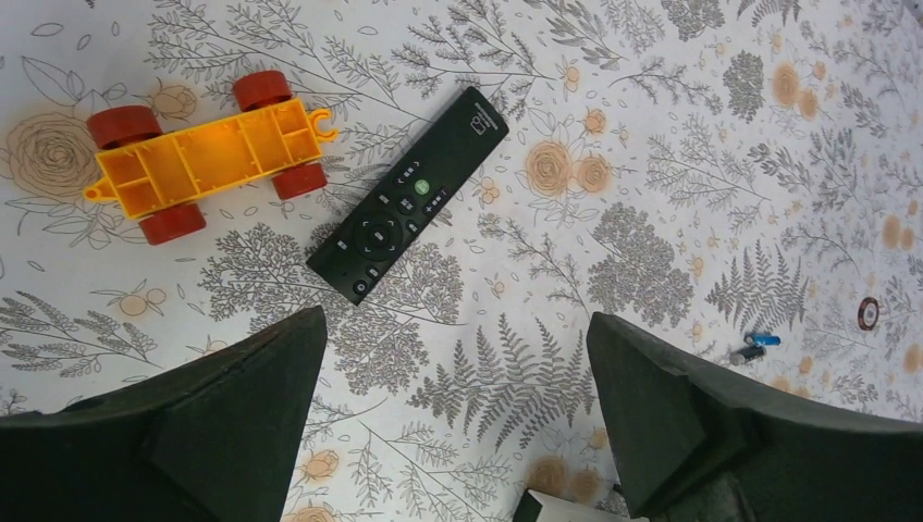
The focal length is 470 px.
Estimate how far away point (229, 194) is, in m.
0.252
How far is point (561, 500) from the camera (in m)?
0.363
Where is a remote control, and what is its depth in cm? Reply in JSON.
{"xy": [370, 239], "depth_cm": 27.3}
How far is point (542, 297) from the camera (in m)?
0.345
